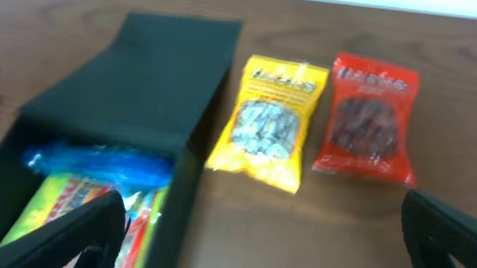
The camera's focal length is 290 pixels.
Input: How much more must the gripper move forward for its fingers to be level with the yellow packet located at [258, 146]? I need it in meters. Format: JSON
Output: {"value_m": 0.218}
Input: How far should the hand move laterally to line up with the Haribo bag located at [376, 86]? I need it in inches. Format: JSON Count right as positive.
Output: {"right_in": 6.1}
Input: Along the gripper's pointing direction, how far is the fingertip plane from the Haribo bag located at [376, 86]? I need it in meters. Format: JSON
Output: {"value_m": 0.288}
